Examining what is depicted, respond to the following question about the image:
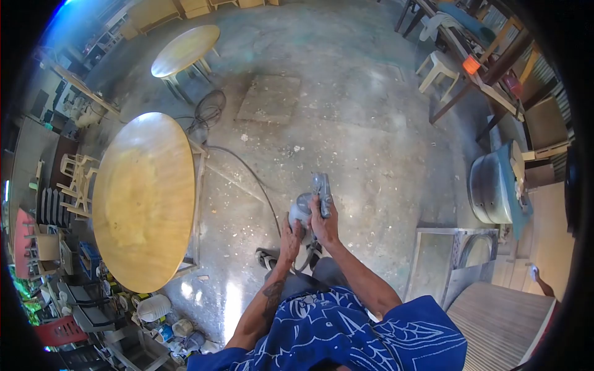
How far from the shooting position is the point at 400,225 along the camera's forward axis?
1.24 m

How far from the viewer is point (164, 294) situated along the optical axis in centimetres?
126.4

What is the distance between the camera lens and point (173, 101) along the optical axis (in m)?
1.38

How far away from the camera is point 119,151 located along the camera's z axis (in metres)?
0.86

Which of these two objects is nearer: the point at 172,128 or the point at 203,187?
the point at 172,128

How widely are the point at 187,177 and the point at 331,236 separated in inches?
28.50

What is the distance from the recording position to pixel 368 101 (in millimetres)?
1372

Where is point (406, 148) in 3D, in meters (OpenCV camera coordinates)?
(0.916, -0.333, 1.289)

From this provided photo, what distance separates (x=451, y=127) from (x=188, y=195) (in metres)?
2.06

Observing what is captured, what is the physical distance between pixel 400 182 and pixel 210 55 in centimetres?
225.1

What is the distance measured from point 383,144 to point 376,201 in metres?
0.45

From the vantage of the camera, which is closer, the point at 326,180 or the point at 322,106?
the point at 326,180

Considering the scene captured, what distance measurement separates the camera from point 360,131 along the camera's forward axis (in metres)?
1.34

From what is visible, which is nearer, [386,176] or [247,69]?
[386,176]

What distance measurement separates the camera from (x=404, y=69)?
137.4 centimetres

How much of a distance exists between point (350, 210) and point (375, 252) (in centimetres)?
35.7

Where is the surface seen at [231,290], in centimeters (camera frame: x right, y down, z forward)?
(-45.6, 76.6, 125.4)

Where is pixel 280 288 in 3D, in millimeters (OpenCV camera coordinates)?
(-27, 248, 431)

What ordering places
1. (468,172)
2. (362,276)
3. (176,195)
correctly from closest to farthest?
(362,276), (176,195), (468,172)

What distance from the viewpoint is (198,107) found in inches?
57.01

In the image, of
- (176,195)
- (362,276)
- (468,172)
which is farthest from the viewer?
(468,172)

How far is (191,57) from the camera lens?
1.10 metres

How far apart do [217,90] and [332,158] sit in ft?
3.96
